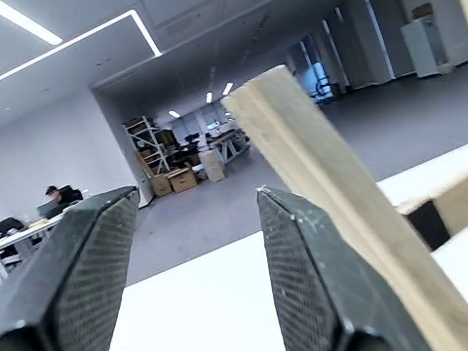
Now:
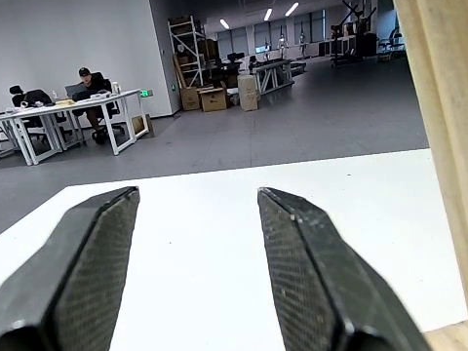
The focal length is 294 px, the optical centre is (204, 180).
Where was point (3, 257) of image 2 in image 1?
out of view
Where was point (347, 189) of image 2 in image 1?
hidden
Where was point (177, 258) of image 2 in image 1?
out of view
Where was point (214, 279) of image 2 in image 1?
out of view
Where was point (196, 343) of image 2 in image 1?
out of view
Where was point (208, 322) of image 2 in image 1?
out of view
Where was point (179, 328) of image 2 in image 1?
out of view
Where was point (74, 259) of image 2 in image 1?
on the gripper
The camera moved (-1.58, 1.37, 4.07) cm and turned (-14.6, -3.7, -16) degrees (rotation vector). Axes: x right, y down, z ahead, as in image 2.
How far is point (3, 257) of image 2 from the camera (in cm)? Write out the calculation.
Match in image 1: out of view, so can't triangulate
Depth by eye ≈ 40.6 cm
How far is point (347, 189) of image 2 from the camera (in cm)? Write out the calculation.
Match in image 1: hidden, so can't triangulate
Depth by eye ≈ 41.0 cm
